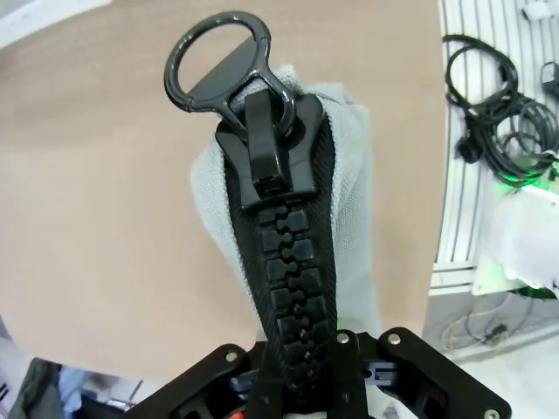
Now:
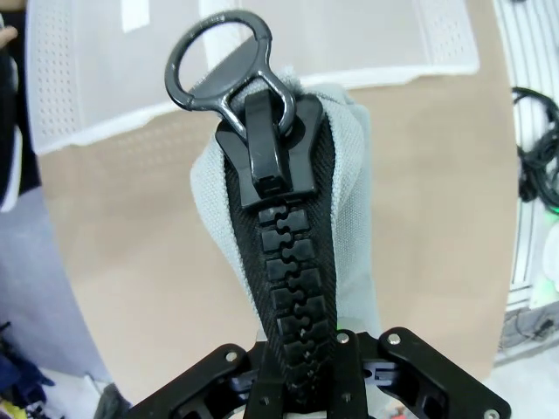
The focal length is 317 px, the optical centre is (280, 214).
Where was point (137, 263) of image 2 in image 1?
[14, 177]
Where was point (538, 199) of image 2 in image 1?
[484, 161]
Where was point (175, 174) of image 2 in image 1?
[53, 79]
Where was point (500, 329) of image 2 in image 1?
[423, 303]
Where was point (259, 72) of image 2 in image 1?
moved
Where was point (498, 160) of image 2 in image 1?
[417, 78]
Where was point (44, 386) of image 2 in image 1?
out of view
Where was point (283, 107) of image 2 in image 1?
moved
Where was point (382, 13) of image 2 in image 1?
out of view
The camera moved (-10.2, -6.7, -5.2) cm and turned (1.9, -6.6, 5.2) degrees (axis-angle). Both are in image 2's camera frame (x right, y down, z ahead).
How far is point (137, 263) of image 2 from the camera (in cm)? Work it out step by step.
Same point in image 1: (14, 177)
Lens distortion: too large to triangulate
Estimated depth ~ 36.0 cm
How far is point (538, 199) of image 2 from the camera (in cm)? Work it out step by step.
Same point in image 1: (484, 161)
Lens distortion: too large to triangulate
Estimated depth ~ 41.6 cm
